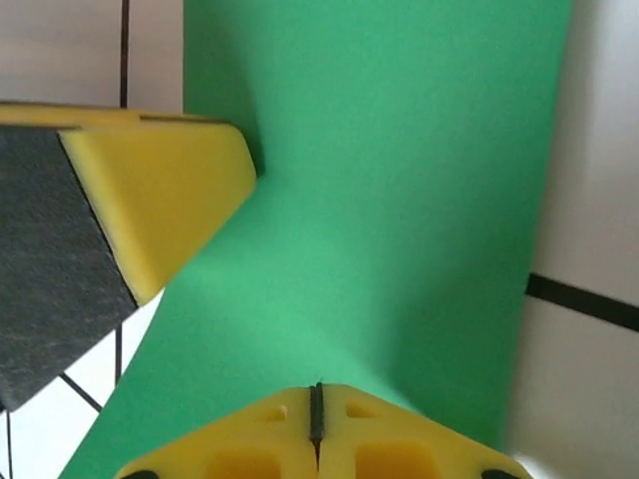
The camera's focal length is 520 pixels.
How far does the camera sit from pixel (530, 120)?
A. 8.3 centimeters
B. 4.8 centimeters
A.
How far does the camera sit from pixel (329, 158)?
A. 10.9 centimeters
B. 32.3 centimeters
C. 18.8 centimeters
A.
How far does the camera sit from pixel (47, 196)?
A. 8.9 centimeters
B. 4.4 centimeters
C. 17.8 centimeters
A.
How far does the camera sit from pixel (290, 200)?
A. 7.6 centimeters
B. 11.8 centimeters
B.
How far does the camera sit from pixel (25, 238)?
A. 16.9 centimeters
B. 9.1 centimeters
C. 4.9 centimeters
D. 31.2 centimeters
B.
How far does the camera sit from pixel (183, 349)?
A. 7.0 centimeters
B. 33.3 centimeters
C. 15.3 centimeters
C.
